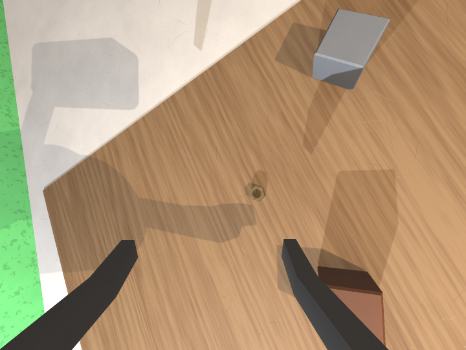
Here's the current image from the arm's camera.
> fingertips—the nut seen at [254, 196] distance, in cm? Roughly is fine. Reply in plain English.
The gap is 5 cm.
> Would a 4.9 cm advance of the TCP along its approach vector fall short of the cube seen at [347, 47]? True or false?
False
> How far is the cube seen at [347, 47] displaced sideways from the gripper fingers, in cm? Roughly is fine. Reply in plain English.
Roughly 7 cm right.
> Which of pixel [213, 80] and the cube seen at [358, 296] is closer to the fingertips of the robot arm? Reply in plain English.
That's the cube seen at [358, 296].
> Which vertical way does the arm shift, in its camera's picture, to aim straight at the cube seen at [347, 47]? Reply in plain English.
Up, in the image.
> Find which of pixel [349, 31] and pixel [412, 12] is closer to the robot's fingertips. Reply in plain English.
Pretty sure it's pixel [349, 31].
